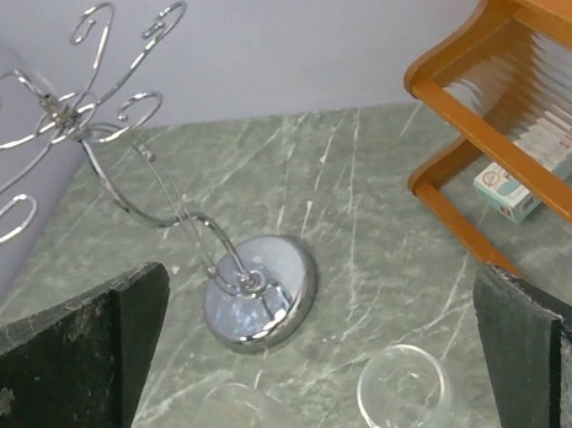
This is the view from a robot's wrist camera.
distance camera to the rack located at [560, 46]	0.486 metres
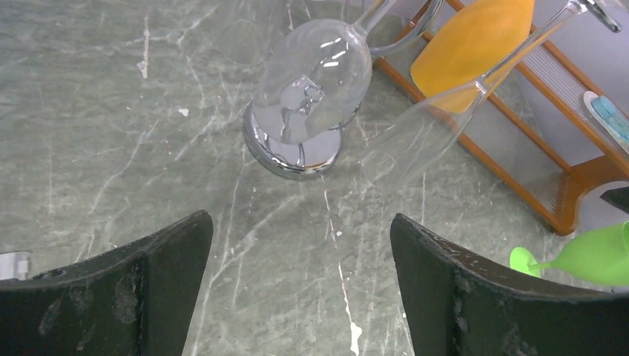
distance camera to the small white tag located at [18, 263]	0.291 metres
